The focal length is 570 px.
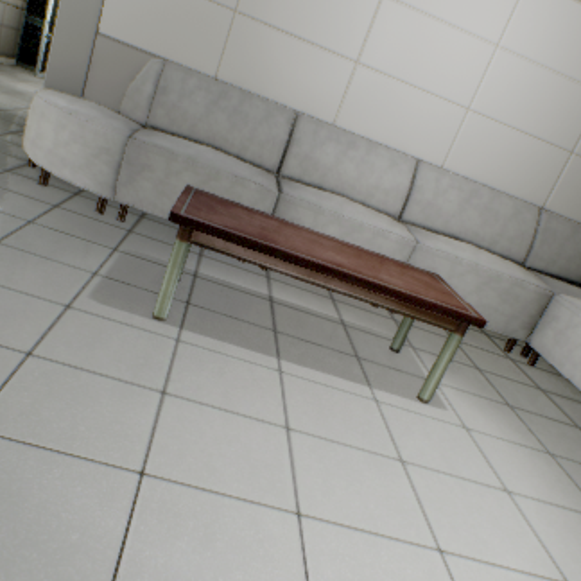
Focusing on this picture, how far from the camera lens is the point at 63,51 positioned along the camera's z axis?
4.46 metres

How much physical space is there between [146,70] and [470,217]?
9.25 feet

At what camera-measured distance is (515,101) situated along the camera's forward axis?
4.86 meters

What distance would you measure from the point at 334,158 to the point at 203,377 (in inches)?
109

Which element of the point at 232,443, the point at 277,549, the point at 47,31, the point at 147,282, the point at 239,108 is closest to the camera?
the point at 277,549

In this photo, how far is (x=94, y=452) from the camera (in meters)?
1.67

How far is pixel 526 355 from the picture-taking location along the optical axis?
4.64 metres

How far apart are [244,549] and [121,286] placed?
5.86 feet

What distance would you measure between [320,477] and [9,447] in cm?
101

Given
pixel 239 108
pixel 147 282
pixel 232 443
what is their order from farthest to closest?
pixel 239 108 > pixel 147 282 > pixel 232 443

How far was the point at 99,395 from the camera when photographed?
196 centimetres

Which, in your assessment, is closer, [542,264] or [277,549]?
[277,549]

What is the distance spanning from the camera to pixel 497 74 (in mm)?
4781

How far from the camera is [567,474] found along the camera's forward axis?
9.19 feet

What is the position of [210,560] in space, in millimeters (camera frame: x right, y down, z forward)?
(-209, 708, 1442)

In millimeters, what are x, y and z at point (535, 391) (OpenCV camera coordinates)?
(1665, 706, 3902)

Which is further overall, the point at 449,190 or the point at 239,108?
the point at 449,190

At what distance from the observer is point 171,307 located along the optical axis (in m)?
2.94

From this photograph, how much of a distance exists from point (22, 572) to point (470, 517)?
5.13 ft

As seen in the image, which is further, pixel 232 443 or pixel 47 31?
pixel 47 31

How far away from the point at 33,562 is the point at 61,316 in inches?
52.2

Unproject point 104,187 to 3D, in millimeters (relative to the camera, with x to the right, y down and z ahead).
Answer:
(-1270, -686, 3954)

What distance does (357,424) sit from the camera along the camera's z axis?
8.13 feet
